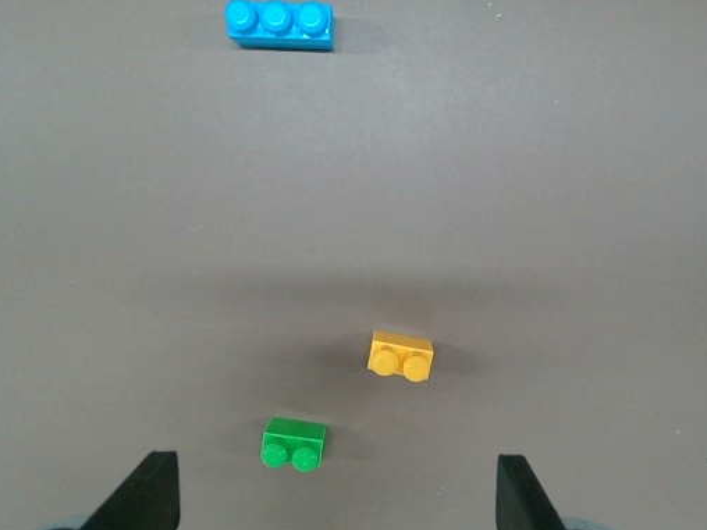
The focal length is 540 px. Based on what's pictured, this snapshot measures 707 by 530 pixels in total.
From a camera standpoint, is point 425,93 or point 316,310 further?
point 316,310

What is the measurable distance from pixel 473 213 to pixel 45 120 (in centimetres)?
44.4

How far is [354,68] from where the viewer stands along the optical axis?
53.1cm

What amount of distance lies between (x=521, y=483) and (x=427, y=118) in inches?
17.86

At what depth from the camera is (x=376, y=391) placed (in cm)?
58.8

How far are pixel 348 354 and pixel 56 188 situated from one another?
348 millimetres

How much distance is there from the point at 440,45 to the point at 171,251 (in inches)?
13.52

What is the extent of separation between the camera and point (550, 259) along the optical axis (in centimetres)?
55.4

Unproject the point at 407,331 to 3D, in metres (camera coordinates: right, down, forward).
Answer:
(0.057, 0.071, 0.574)

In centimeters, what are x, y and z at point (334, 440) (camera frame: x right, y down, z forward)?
(-2.1, 19.5, 60.0)

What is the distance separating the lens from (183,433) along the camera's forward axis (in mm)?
606

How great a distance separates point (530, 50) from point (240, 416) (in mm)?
488

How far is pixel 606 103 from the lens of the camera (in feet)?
1.721

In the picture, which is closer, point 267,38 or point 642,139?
point 267,38

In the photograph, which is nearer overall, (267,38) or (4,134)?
(267,38)

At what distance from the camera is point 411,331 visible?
0.574 metres

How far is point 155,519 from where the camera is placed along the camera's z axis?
13.7 centimetres

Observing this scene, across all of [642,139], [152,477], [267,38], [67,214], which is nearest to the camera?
[152,477]

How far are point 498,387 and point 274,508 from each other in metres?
0.289

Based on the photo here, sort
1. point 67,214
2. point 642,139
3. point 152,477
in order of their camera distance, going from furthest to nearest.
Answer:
point 67,214, point 642,139, point 152,477

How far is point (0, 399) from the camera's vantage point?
60.8 centimetres

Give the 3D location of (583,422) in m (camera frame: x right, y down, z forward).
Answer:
(0.254, 0.174, 0.584)

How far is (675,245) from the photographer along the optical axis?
54.5 cm
